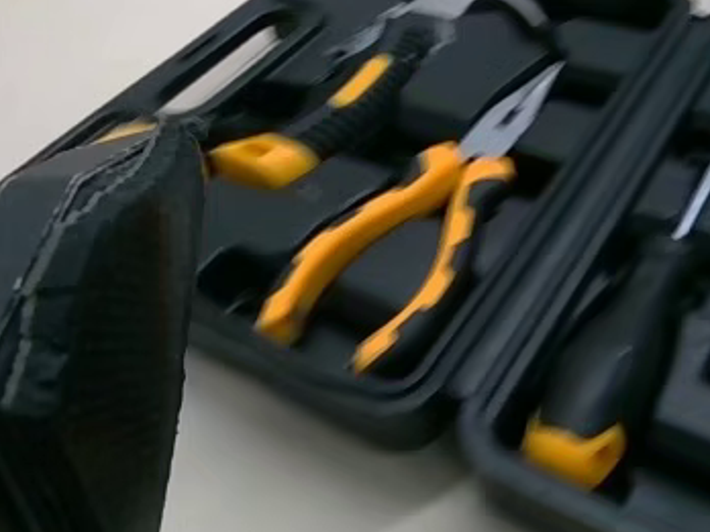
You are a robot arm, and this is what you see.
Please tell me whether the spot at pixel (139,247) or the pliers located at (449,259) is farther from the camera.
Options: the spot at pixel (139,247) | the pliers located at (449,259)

the pliers located at (449,259)

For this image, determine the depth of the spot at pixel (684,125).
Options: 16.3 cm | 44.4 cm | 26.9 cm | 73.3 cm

26.9 cm

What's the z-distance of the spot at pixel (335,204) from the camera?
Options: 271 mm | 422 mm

271 mm

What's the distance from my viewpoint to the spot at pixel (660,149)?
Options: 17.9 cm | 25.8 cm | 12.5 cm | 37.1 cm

25.8 cm

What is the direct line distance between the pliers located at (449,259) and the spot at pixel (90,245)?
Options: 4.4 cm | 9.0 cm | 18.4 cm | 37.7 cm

18.4 cm

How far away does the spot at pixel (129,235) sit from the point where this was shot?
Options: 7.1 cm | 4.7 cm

7.1 cm

